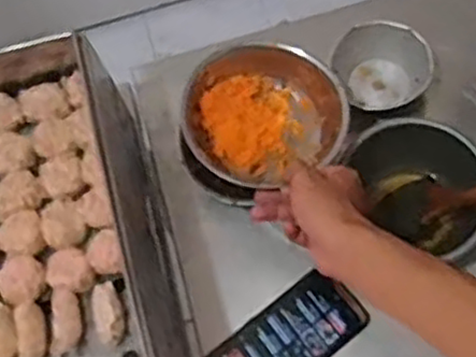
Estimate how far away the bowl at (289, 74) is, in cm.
72.4
